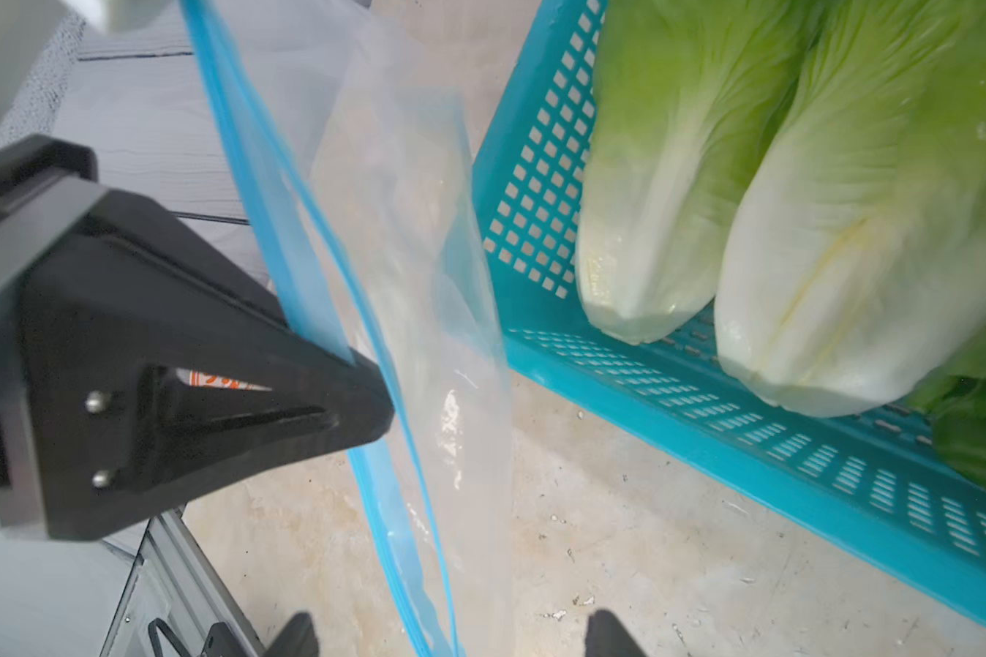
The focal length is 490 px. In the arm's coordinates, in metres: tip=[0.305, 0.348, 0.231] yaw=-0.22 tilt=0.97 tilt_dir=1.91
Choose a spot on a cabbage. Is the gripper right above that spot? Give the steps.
Cabbage: pixel (715, 11)
Where the gripper would land: (709, 554)
Gap right in the picture ≈ 0.054 m
Gap up in the picture ≈ 0.203 m
Picture right, in the arm's axes = (cos(yaw), sin(yaw)) = (cos(-0.22), sin(-0.22)) = (0.976, -0.218)
Picture up, in the arm's axes = (-sin(yaw), cos(yaw)) = (0.218, 0.976)
Move = gap right × picture right + gap up × picture up = 0.054 × (0.976, -0.218) + 0.203 × (0.218, 0.976) = (0.097, 0.186) m
New position = tip + move = (0.305, 0.348) + (0.097, 0.186) = (0.402, 0.534) m
Length of the move = √(0.097² + 0.186²) = 0.210 m
Lined up (within 0.02 m)? 0.210 ≥ 0.02, so no
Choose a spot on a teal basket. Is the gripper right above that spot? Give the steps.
Teal basket: pixel (856, 477)
Where the gripper would land: (709, 554)
Gap right in the picture ≈ 0.068 m
Gap up in the picture ≈ 0.032 m
Picture right, in the arm's axes = (cos(yaw), sin(yaw)) = (cos(-0.22), sin(-0.22)) = (0.976, -0.218)
Picture up, in the arm's axes = (-sin(yaw), cos(yaw)) = (0.218, 0.976)
Move = gap right × picture right + gap up × picture up = 0.068 × (0.976, -0.218) + 0.032 × (0.218, 0.976) = (0.073, 0.016) m
New position = tip + move = (0.305, 0.348) + (0.073, 0.016) = (0.378, 0.364) m
Length of the move = √(0.073² + 0.016²) = 0.075 m
Lined up (within 0.02 m)? 0.075 ≥ 0.02, so no
